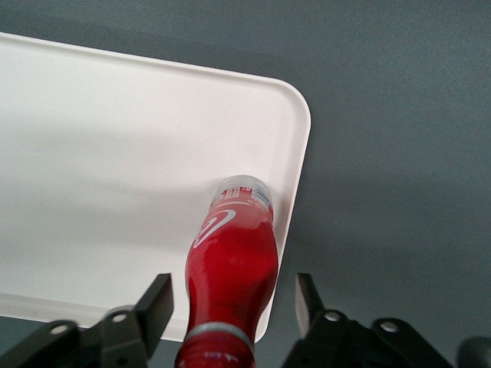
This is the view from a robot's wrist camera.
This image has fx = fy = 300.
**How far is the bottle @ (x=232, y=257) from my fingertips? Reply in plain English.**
The bottle @ (x=232, y=257) lies roughly 2.9 centimeters from the fingertips.

